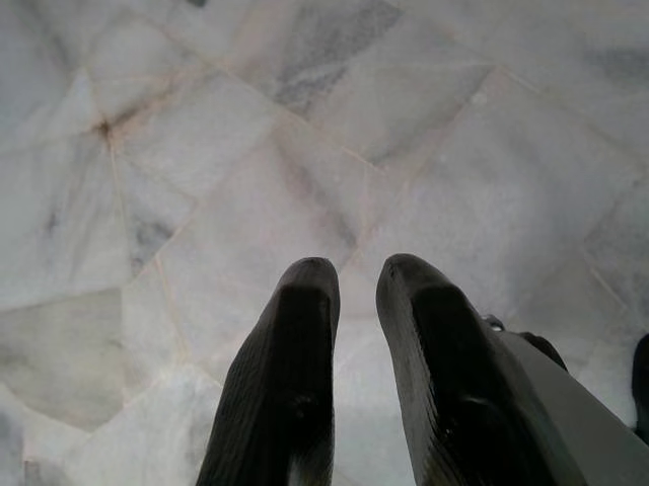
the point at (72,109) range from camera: 0.848 metres.
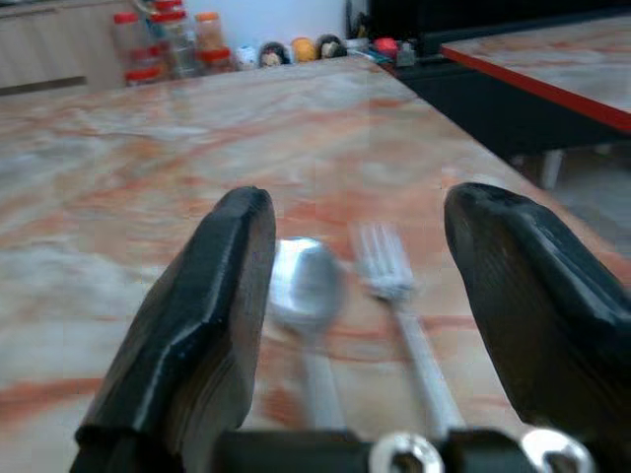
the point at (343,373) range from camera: 0.168 metres.
